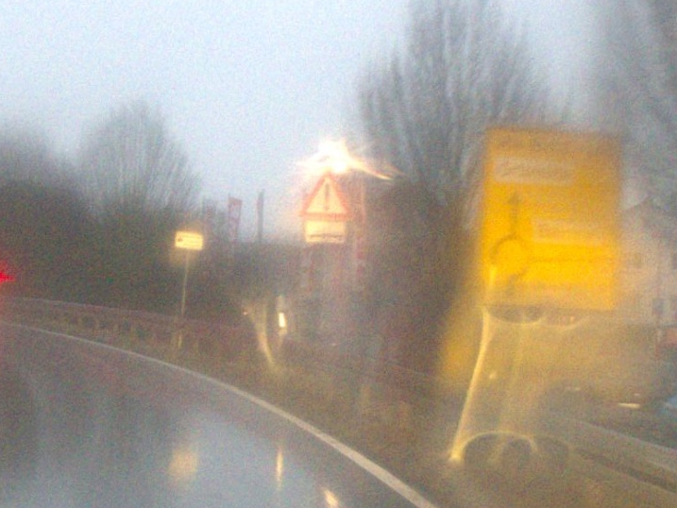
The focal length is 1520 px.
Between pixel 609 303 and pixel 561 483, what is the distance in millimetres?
3673

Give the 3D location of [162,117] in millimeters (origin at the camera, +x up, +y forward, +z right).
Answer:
(4270, 49910, -5777)

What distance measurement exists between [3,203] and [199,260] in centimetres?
2681

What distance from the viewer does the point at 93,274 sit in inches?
1930

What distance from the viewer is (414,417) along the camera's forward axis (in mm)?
18430

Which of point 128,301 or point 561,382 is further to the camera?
point 128,301

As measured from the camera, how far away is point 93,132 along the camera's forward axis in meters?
48.8

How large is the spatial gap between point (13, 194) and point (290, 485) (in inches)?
1522

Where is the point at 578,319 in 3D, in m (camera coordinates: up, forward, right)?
(-0.63, 15.45, 2.38)

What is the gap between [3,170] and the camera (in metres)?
58.3

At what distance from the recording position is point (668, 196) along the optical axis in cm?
1543

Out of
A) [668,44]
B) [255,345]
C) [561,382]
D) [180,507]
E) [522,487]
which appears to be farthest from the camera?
[561,382]

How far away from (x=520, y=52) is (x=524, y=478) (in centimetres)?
1417

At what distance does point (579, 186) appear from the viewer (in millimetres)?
15505

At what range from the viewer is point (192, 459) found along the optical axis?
107ft

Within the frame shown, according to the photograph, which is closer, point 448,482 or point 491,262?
point 448,482

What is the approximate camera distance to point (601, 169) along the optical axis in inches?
612

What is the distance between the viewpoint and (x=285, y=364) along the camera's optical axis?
2171 cm

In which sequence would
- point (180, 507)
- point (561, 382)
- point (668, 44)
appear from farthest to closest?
point (561, 382) → point (180, 507) → point (668, 44)

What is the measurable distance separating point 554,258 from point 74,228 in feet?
115

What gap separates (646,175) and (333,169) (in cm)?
746

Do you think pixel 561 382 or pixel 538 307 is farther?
pixel 561 382

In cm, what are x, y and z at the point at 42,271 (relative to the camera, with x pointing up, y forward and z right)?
(-67, 5957, -1171)
